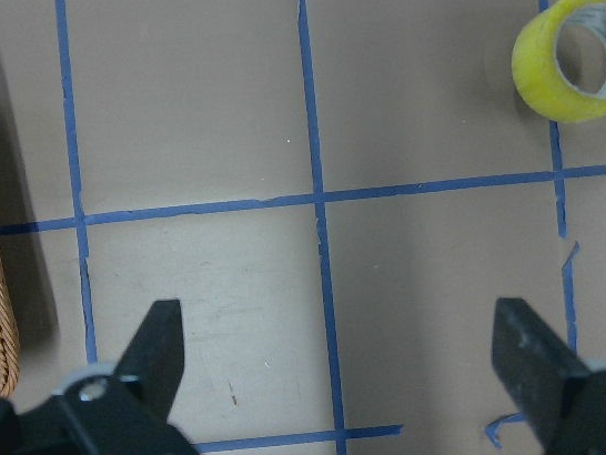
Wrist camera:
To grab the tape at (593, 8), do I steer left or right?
Right
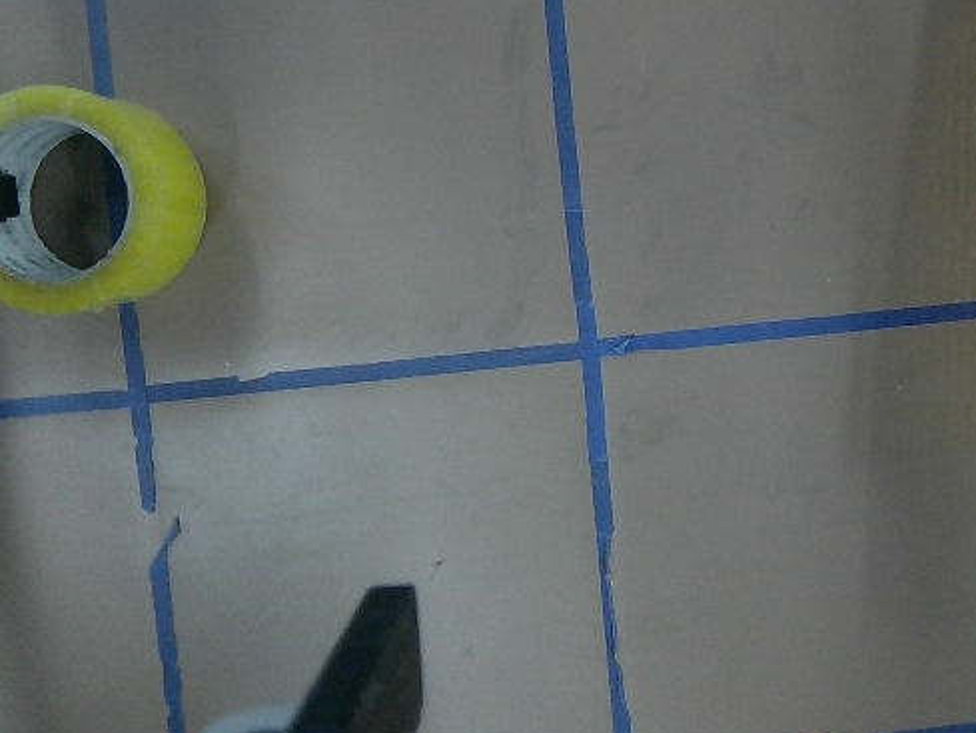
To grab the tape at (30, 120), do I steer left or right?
Left
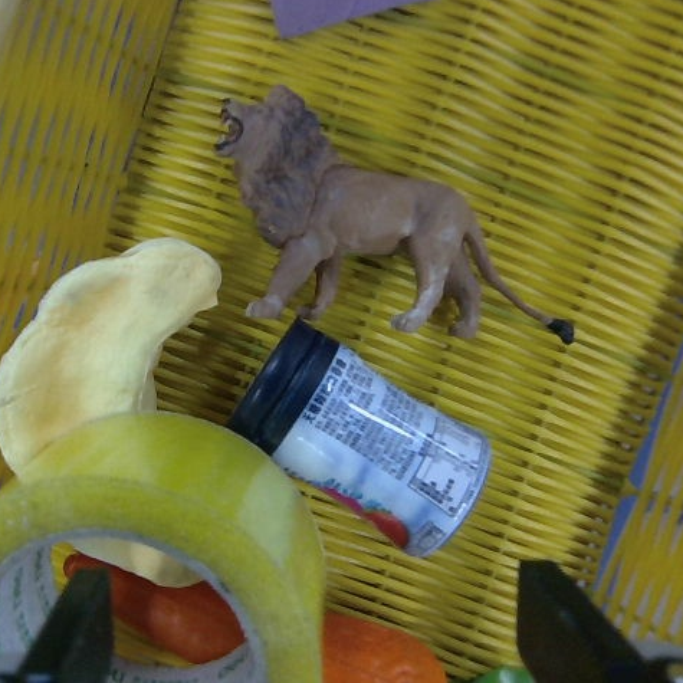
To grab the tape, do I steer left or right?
Left
